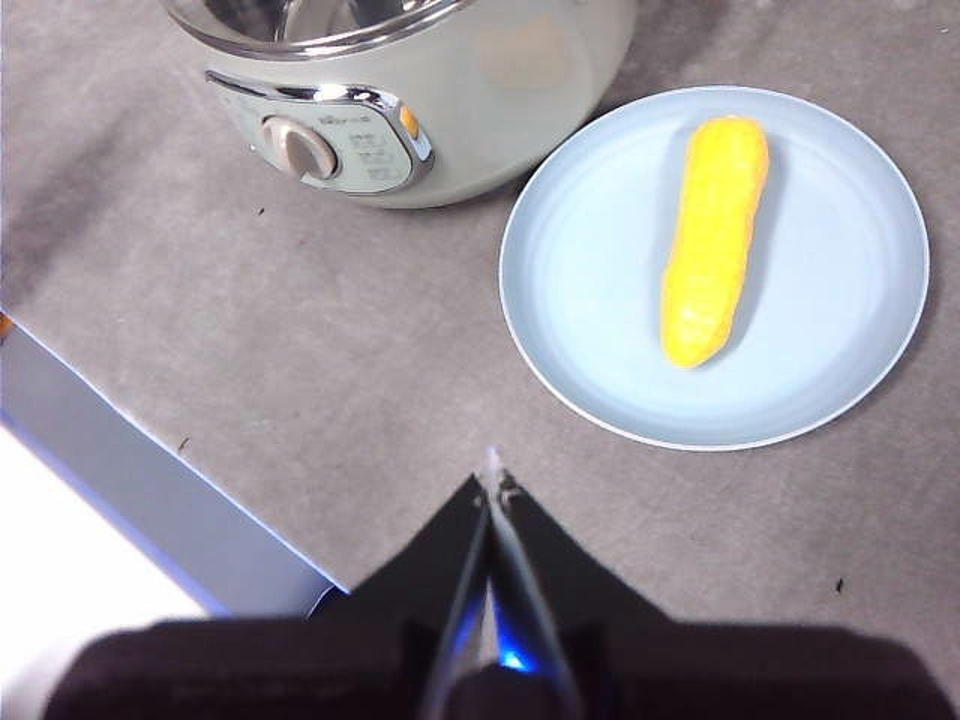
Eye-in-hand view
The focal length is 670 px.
Q: How wide must the gripper open to fit around the corn at (714, 237)? No need to be exact. Write numbers in words.
A: Four centimetres
Q: teleop here, will the plate at (840, 344) fit between the pads at 8.2 centimetres open?
A: No
Q: Measure how far the corn at (714, 237) and the plate at (840, 344) are from each other. No need to be exact. Write numbers in words.
A: Eight centimetres
Q: How long is the corn at (714, 237) at its longest point? No need to be exact. Write numbers in words.
A: Thirteen centimetres
